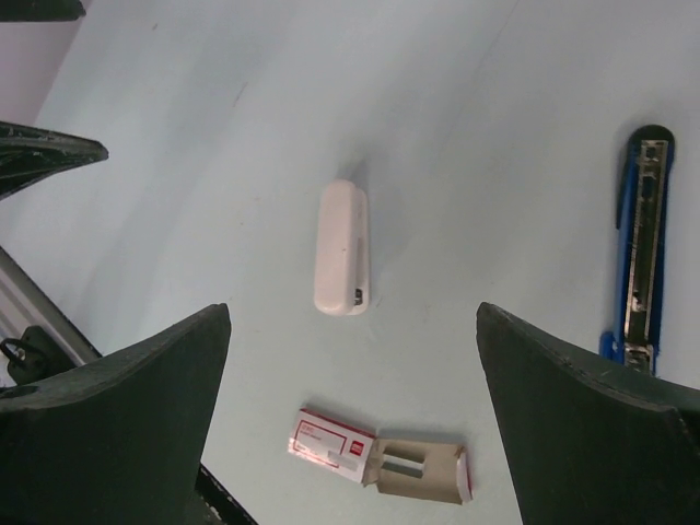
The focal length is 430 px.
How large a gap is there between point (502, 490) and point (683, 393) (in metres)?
0.293

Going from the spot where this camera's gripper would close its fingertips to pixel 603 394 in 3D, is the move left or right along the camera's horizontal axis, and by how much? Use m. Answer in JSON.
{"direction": "right", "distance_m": 0.045}

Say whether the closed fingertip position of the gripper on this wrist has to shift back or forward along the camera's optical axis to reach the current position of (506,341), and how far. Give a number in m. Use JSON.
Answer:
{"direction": "back", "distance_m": 0.029}

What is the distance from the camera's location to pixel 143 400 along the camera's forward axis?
8.9cm

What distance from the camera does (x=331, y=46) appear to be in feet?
1.270

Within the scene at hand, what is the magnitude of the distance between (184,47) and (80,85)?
0.151 metres

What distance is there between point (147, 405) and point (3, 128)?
0.183 meters

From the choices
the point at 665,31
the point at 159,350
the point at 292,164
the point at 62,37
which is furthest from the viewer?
the point at 62,37

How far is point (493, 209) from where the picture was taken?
0.332 metres

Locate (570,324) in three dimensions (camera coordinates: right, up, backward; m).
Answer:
(0.157, -0.043, -0.310)

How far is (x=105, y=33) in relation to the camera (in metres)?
0.483

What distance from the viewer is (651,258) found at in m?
0.274

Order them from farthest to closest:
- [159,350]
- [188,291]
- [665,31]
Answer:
[188,291] → [665,31] → [159,350]

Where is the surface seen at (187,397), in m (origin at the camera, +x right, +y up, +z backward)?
(-0.044, -0.035, -0.112)

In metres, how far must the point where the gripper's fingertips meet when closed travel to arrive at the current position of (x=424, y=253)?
0.210

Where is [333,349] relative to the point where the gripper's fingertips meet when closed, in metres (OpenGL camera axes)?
(-0.018, -0.056, -0.224)

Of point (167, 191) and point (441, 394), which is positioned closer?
point (441, 394)

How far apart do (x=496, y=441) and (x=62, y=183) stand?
537 millimetres

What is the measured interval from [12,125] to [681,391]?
26.6 cm

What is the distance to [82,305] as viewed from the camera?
0.478 m

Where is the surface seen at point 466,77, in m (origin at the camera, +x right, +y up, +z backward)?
(0.090, 0.152, -0.344)

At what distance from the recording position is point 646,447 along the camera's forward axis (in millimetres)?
63

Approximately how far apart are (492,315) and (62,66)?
1.960 ft

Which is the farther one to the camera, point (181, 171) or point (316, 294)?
point (181, 171)

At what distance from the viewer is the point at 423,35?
1.172 ft

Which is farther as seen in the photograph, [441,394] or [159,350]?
[441,394]

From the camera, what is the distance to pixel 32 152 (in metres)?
0.210
